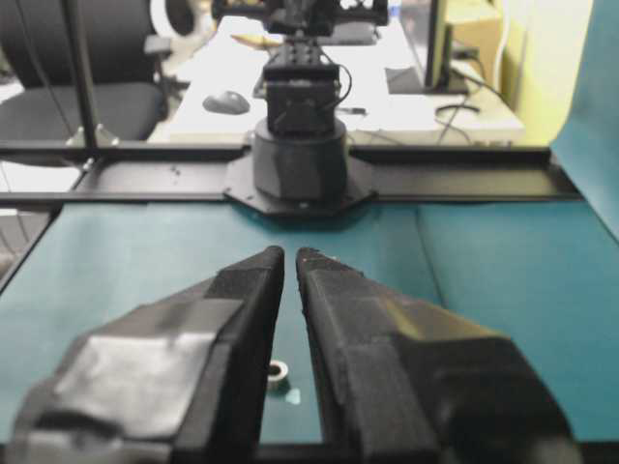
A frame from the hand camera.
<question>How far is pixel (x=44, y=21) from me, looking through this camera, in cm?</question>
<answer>158.7</answer>
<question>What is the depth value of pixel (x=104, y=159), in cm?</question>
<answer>73.3</answer>
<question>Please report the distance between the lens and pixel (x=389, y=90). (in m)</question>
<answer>1.183</answer>
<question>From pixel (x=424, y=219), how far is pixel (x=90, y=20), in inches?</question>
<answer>53.6</answer>
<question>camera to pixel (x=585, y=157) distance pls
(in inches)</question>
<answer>25.0</answer>
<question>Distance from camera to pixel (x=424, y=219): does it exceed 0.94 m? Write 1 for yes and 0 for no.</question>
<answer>0</answer>
